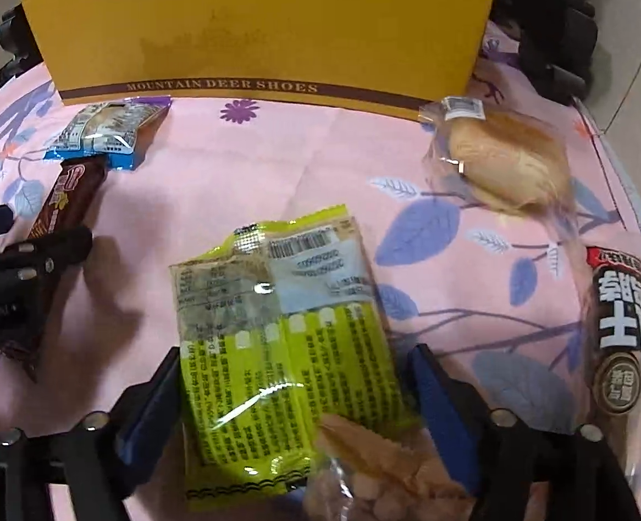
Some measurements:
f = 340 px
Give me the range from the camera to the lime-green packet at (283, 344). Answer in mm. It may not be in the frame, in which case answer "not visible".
105 mm.
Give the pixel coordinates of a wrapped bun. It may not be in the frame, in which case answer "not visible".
(508, 162)
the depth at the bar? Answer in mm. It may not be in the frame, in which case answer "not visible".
141 mm.
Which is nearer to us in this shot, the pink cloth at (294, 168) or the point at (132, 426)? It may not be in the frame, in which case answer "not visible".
The point at (132, 426).
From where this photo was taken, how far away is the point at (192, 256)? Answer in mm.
141 mm.
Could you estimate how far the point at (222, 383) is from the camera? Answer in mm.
98 mm.
